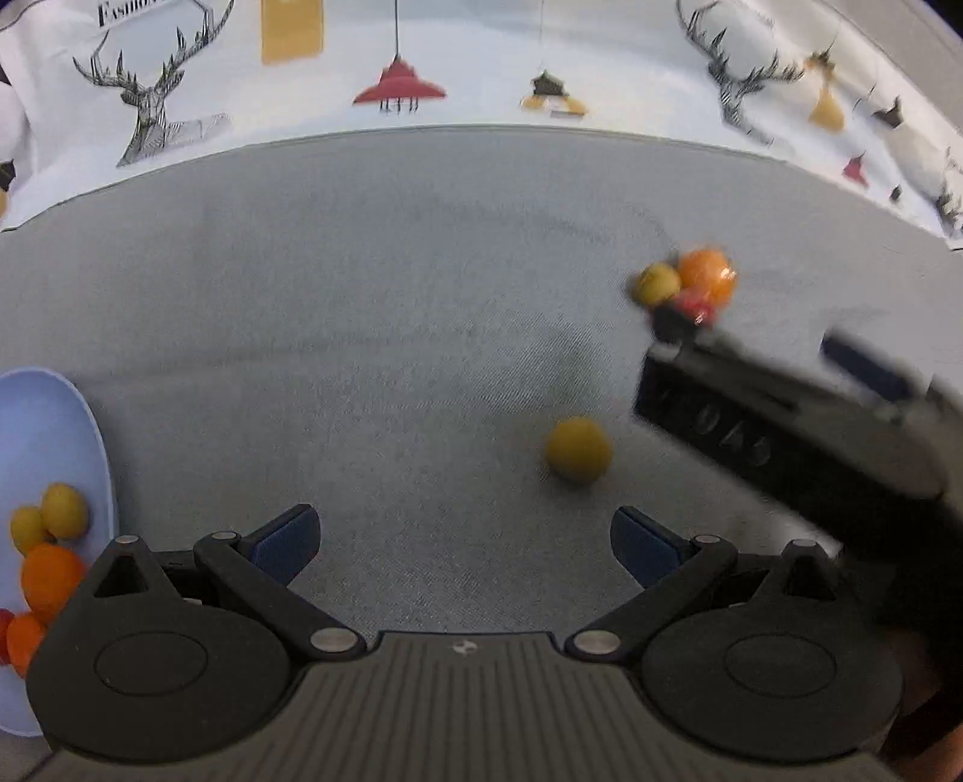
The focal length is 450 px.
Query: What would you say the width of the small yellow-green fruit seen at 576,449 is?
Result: roughly 2.9 cm
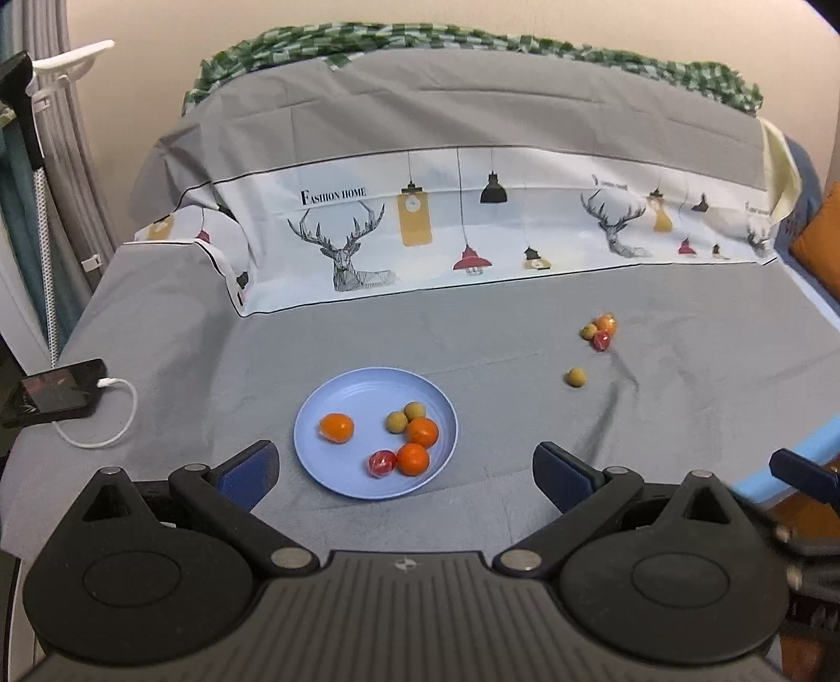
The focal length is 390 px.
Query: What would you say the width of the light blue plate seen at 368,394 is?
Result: roughly 20.0 cm
